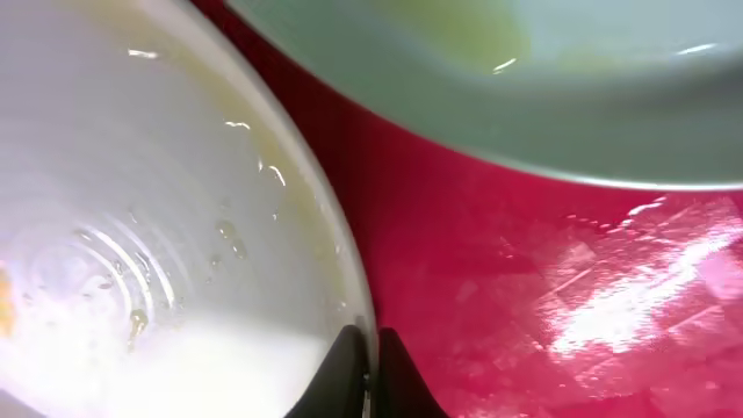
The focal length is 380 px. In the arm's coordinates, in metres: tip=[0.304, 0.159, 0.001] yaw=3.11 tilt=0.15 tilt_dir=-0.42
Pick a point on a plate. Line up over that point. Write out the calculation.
Plate: pixel (184, 290)
Where the gripper would land: (371, 326)
Error right in the picture: about -0.050 m
Error up in the picture: about 0.009 m
Picture right, in the arm's axes = (cos(yaw), sin(yaw)) = (cos(3.11), sin(3.11)) = (-1.000, 0.032)
Picture up, in the arm's axes = (-sin(yaw), cos(yaw)) = (-0.032, -1.000)
Move = error right * picture right + error up * picture up = -0.050 * (-1.000, 0.032) + 0.009 * (-0.032, -1.000) = (0.050, -0.011) m
New position = tip + move = (0.304, 0.159) + (0.050, -0.011) = (0.354, 0.148) m
Length of the move = sqrt(0.050^2 + (-0.011)^2) = 0.051 m
Lined up before moving (within 0.02 m)? 0.051 >= 0.02, so no
